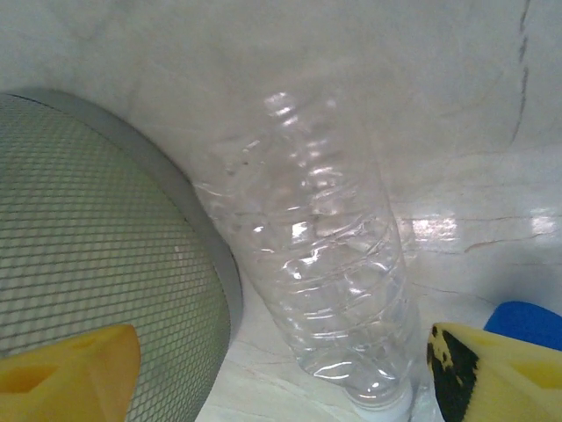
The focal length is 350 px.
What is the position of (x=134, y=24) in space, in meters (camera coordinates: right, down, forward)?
(-0.058, -0.077, 0.140)

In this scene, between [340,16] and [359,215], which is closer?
[340,16]

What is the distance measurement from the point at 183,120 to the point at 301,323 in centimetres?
12.0

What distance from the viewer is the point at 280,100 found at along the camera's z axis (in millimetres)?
135

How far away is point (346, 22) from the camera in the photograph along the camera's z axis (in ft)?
0.374

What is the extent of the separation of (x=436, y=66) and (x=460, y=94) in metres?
0.012

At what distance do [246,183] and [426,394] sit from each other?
0.149 metres

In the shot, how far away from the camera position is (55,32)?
156 millimetres

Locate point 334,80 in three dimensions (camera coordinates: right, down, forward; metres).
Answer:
(0.021, -0.048, 0.125)

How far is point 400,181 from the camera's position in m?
0.134

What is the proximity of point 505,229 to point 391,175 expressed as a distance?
4.7cm

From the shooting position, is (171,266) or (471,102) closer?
(471,102)

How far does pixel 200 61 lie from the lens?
0.139 meters

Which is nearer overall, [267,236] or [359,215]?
[359,215]

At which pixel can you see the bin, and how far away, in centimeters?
(88, 237), 12.5 centimeters

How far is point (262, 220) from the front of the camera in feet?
0.548

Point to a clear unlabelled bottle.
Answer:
(308,264)

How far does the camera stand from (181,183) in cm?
16.7

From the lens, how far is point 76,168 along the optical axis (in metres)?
0.137
